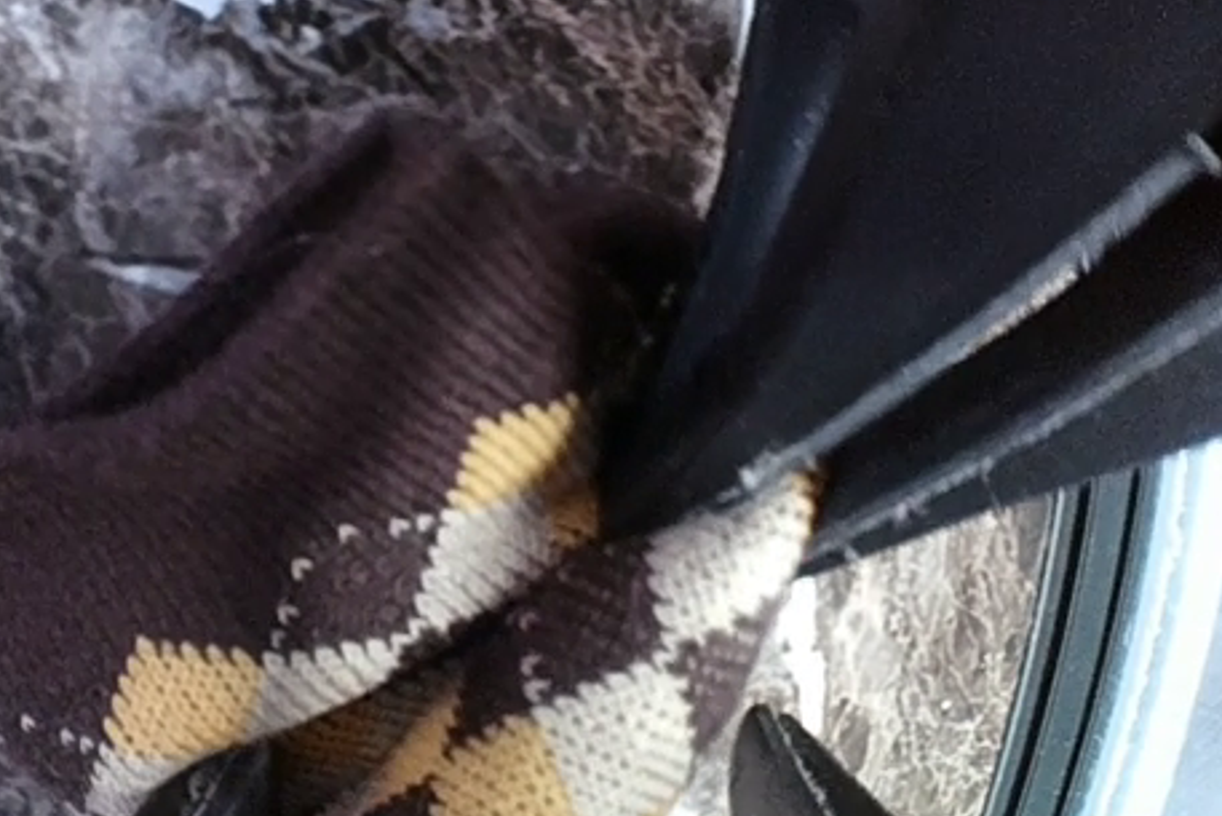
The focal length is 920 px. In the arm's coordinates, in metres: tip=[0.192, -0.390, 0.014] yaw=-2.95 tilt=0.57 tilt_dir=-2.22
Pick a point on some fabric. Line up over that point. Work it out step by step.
Fabric: at (303, 525)
Spot straight below the gripper: (500, 761)
Offset right in the picture: about -0.019 m
Offset up in the picture: about 0.031 m
Picture right, in the arm's axes = (cos(yaw), sin(yaw)) = (cos(-2.95), sin(-2.95)) = (-0.982, -0.190)
Picture up, in the arm's axes = (-sin(yaw), cos(yaw)) = (0.190, -0.982)
Move = offset right * picture right + offset up * picture up = -0.019 * (-0.982, -0.190) + 0.031 * (0.190, -0.982) = (0.025, -0.027) m
New position = tip + move = (0.192, -0.390) + (0.025, -0.027) = (0.217, -0.417) m
Length of the move = sqrt(0.025^2 + (-0.027)^2) = 0.037 m
Lined up before moving (within 0.02 m)? 0.037 >= 0.02, so no
